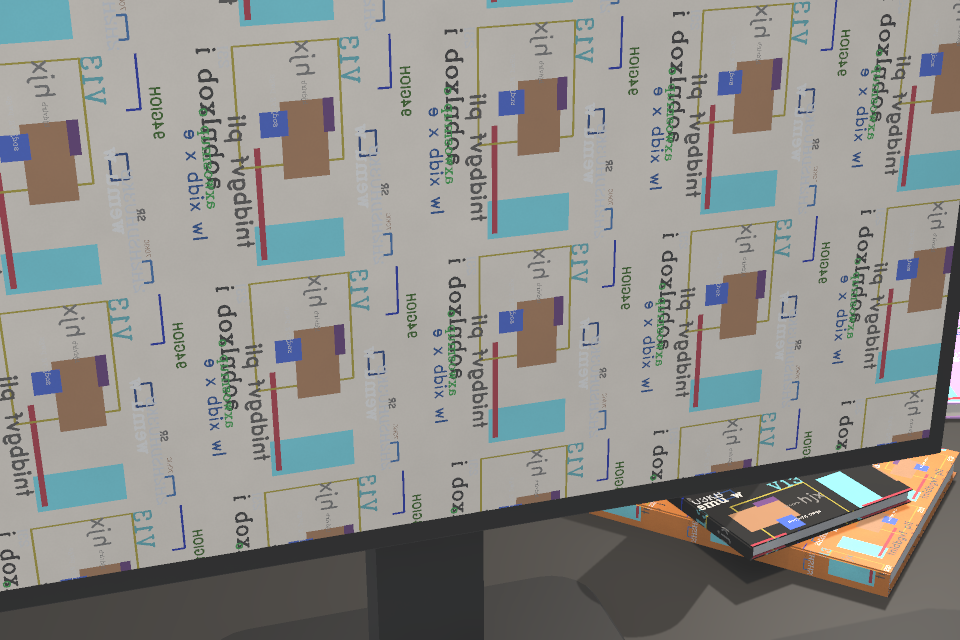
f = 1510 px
Estimate the distance between the camera and the spot at 839,303. [cm]
74.8 cm
For this image, is the camera closer to the spot at 445,380 or not, when compared with the spot at 208,585? (Y/N)
Y
Depth of the spot at 177,480 from the viewer? [cm]
67.8 cm
Let me know whether the spot at 180,330 is farther from the camera than 100 cm. (Y/N)
N
